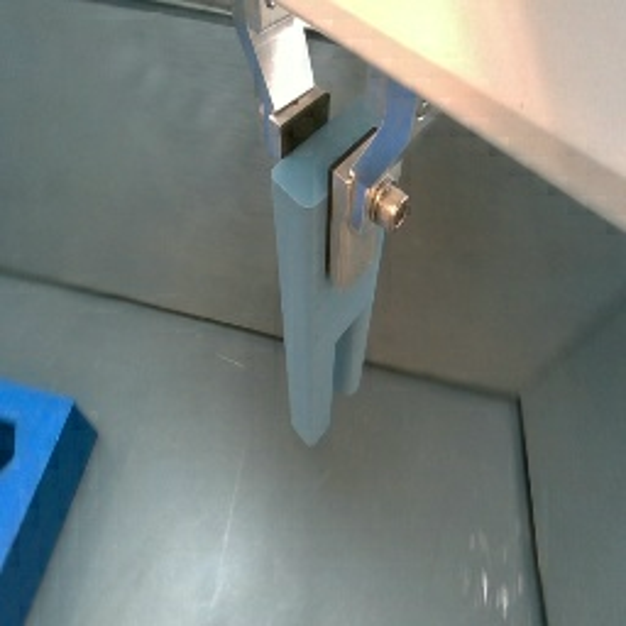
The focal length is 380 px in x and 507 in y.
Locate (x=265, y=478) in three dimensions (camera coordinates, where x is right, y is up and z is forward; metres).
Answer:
(-0.035, -0.106, 0.327)

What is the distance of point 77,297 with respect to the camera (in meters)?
0.397

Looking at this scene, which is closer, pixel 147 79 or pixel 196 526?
pixel 196 526

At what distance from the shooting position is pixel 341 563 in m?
0.301

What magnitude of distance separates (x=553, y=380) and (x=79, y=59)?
0.493 meters

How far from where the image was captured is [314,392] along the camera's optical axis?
0.206m

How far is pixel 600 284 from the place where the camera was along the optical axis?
33.5 cm

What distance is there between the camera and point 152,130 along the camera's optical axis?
1.172ft

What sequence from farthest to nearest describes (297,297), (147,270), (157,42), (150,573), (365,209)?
(147,270) > (157,42) > (150,573) > (297,297) > (365,209)

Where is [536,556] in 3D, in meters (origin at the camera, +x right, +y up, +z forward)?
(0.187, -0.148, 0.306)

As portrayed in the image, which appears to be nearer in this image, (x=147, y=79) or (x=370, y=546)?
(x=370, y=546)

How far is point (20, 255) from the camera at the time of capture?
396mm

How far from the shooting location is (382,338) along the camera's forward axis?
1.207 ft

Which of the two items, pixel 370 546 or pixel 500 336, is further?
pixel 500 336

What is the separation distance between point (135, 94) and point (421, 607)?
0.412 meters

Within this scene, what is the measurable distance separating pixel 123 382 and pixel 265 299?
146 mm

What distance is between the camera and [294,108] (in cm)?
13.2

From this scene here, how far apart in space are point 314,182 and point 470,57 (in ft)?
0.226

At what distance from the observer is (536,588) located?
300 millimetres

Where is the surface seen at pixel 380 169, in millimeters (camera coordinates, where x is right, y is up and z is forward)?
(22, 32, 114)

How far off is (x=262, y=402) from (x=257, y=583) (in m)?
0.114

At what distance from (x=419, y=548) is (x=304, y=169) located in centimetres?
26.9

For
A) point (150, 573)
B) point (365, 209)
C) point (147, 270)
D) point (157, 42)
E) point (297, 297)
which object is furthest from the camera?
point (147, 270)
